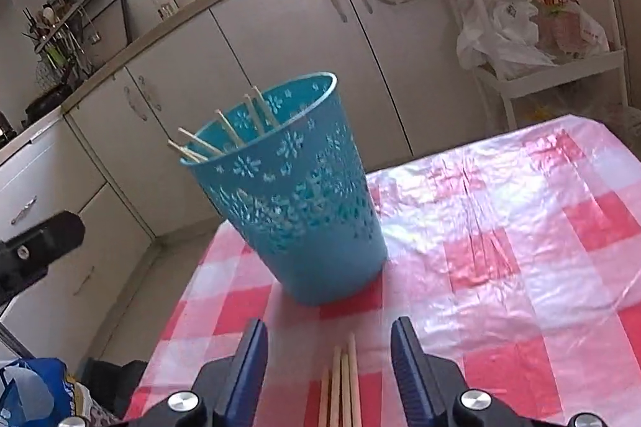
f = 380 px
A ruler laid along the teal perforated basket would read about 19.2 centimetres.
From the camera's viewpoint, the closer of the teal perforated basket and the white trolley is the teal perforated basket.
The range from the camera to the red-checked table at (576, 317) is 20.6 centimetres.
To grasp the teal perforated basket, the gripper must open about 11.0 centimetres.
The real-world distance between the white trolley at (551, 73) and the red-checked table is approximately 68.4 centimetres.
